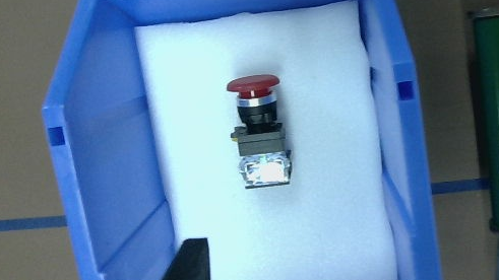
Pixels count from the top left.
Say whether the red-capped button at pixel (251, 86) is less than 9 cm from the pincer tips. no
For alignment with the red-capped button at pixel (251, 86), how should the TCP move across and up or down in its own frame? left: 6.1 cm, then up: 3.3 cm
